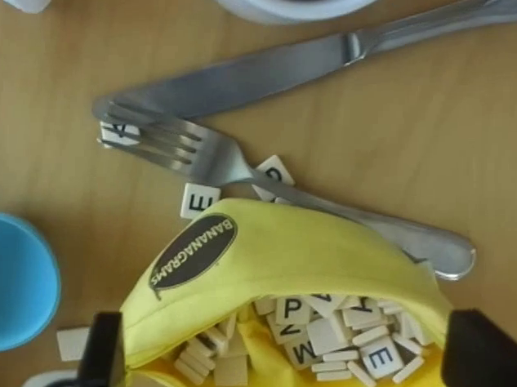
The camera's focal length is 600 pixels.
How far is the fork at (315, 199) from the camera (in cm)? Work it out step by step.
Real size ≈ 21.0 cm
Endpoints: (103, 117), (473, 260)
Size in pixels = √((473 - 103)² + (260 - 117)²) = 397 px
Depth = focal length × real size / size in pixels = 600 × 21.0 / 397 = 31.7 cm
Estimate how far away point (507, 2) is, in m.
0.281
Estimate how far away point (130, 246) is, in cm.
32.1
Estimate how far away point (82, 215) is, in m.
0.316
